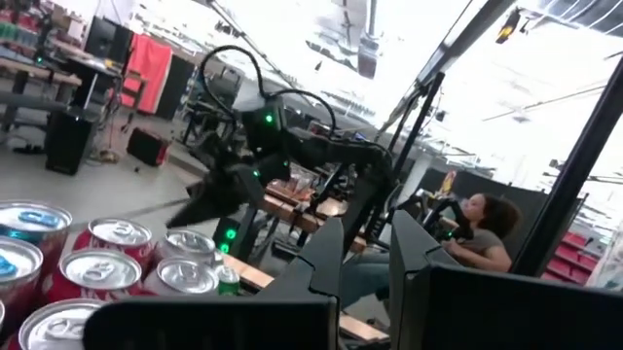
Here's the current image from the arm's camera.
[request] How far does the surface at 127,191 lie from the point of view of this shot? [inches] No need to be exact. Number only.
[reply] 124
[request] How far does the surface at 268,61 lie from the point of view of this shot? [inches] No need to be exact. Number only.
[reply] 202
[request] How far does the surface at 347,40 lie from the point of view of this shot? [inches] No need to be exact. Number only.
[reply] 195
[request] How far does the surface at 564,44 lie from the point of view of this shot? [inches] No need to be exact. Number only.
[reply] 122
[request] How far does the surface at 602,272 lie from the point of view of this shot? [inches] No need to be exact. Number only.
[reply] 92
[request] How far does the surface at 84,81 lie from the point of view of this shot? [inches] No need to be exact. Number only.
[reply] 130
